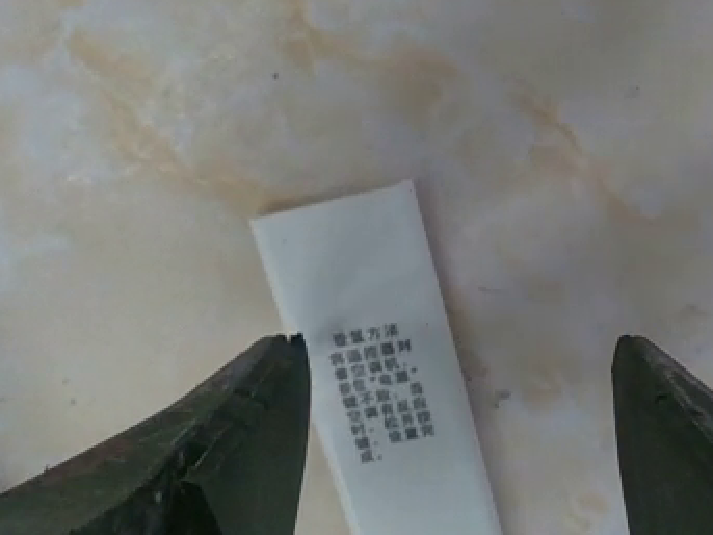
Q: Find the depth of point column 508, row 394. A rough figure will do.
A: About 7 inches
Q: Find the depth of point column 618, row 386. A rough figure will do.
A: About 6 inches
Q: Find the depth of point column 88, row 325. A rough figure will do.
A: About 7 inches
Q: Find the depth of point column 414, row 213. A rough figure will do.
A: About 6 inches
Q: Find the depth of point column 632, row 425. A rough figure will do.
A: About 5 inches
Q: Find the depth of point column 371, row 273. A rough figure will do.
A: About 6 inches
Q: Straight-line distance, point column 529, row 515 to point column 618, row 386? A rough figure will do.
A: About 2 inches
